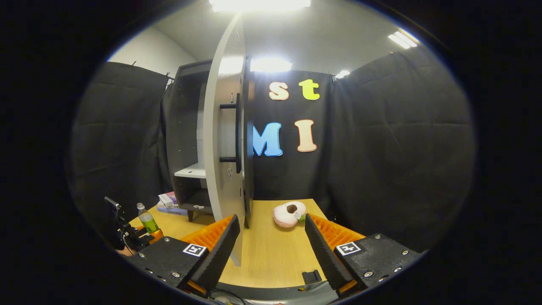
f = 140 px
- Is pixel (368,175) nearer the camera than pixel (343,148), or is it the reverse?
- Pixel (368,175).
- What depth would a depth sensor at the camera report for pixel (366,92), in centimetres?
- 68.9 cm.
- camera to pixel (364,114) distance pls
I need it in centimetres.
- 73.6 cm.
